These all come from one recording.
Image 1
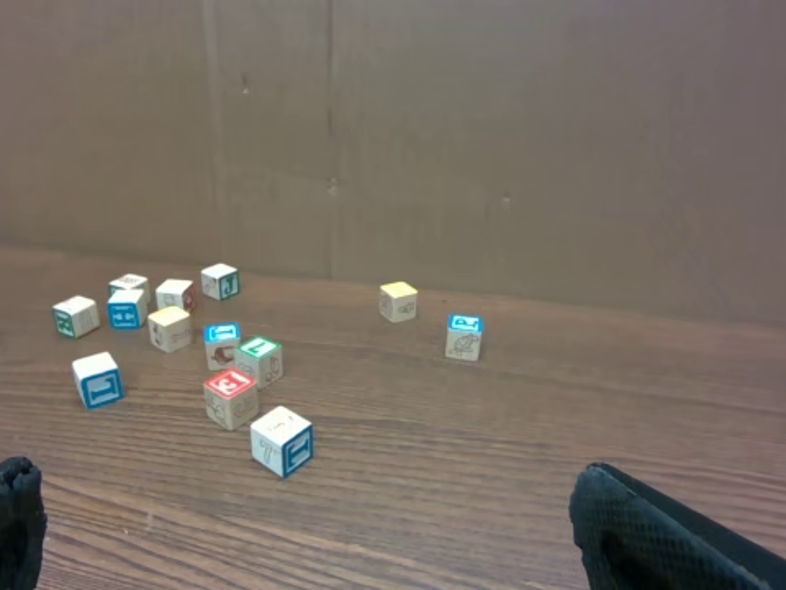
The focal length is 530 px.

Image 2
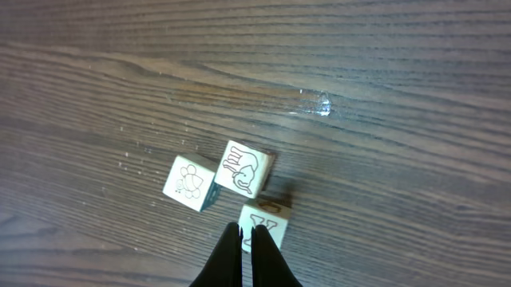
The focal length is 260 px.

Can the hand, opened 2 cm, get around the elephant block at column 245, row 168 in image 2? nope
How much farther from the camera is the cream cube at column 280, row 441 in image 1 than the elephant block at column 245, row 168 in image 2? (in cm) 17.5 cm
